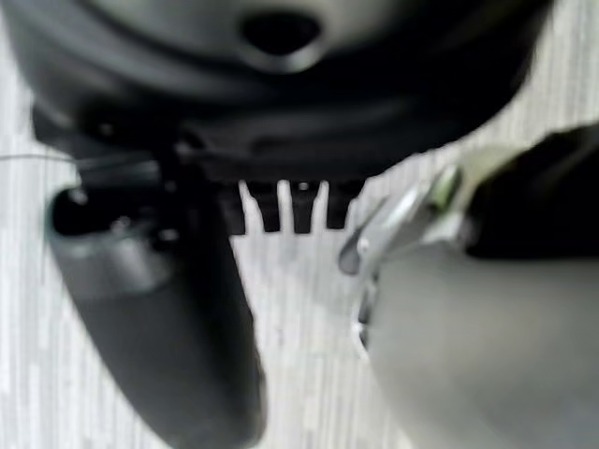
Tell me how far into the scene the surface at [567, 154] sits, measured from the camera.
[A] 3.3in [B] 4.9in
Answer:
B
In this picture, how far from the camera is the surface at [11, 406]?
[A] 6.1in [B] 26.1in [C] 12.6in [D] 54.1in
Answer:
B
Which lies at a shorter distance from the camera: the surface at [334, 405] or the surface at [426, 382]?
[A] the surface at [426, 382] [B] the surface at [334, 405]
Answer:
A
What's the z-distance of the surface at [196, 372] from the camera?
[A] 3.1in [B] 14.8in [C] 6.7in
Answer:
A
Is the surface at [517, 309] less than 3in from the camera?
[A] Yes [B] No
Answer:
B
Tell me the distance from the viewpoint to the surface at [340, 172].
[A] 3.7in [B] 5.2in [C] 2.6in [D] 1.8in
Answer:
A
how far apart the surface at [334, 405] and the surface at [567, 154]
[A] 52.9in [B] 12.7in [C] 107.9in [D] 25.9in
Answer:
D
